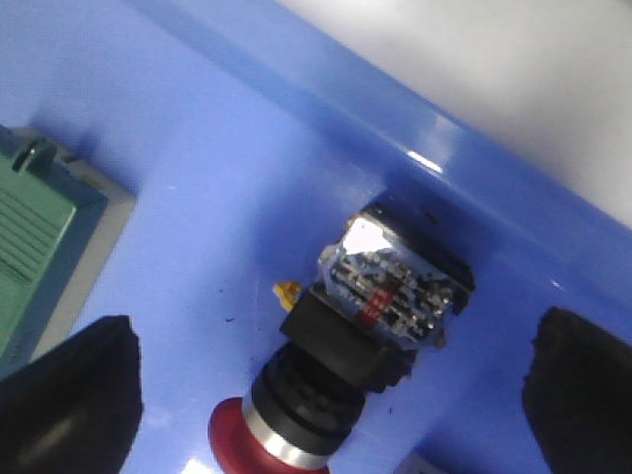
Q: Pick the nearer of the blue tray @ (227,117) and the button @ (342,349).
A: The button
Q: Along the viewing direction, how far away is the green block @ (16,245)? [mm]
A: 171mm
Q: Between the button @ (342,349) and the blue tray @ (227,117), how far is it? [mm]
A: 82mm
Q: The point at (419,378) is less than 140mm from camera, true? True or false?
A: False
